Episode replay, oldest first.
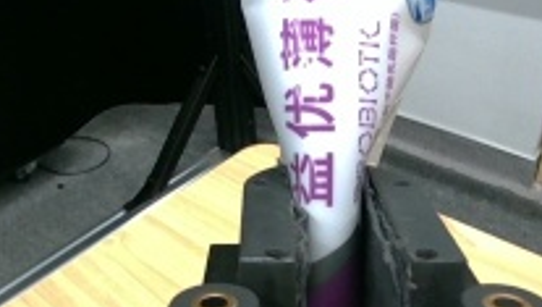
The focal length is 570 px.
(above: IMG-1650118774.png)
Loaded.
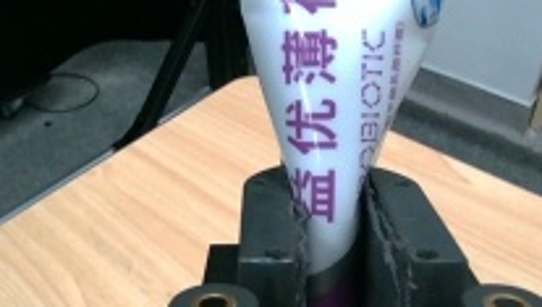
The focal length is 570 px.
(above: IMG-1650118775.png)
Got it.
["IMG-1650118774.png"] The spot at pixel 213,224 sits 0.4m from the camera.
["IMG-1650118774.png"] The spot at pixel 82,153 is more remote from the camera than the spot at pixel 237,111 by 0.2m.
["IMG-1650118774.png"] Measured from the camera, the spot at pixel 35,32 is 1.4m away.
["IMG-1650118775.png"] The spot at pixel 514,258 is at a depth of 0.3m.
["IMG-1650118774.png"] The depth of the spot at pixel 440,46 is 1.4m.
